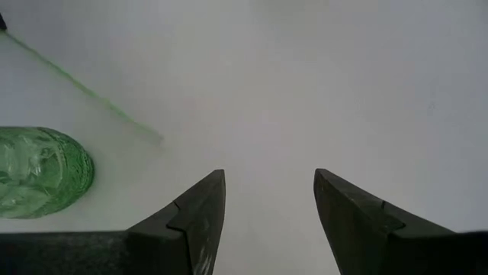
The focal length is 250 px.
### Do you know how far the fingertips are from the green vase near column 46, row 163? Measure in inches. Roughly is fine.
7 inches

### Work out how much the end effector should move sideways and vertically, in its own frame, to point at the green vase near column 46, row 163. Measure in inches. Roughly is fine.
left 6 inches; down 1 inch

